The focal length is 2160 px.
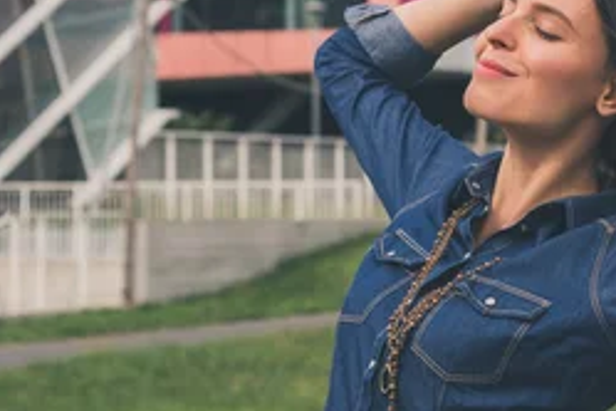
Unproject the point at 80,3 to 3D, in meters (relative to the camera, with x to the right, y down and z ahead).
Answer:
(-4.14, -3.67, 39.28)

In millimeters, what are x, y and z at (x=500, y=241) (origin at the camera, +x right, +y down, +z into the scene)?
(300, 56, 3364)

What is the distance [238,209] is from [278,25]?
65.9 feet

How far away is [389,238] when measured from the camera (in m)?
3.52

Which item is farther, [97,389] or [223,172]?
[223,172]

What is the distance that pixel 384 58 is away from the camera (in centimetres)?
395

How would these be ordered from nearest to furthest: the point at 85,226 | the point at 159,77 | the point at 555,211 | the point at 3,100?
the point at 555,211 < the point at 85,226 < the point at 3,100 < the point at 159,77

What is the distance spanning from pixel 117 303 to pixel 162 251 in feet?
3.35

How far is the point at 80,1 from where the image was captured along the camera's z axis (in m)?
39.3

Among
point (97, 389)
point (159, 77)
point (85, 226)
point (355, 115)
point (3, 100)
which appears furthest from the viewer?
point (159, 77)

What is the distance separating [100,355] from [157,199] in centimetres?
1395

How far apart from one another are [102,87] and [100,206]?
3.98 m

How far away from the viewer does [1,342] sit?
23.9m

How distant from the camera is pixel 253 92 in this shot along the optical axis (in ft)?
189

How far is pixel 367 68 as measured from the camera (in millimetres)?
3987

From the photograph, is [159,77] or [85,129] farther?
[159,77]

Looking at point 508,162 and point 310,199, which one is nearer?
point 508,162

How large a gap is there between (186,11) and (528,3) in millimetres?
51714

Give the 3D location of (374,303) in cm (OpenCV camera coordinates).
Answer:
(11, 15, 341)

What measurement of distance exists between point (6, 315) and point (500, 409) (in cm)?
2606

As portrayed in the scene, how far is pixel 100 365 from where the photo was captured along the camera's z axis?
62.7 feet

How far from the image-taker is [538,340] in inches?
126

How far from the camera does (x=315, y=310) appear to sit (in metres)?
29.5
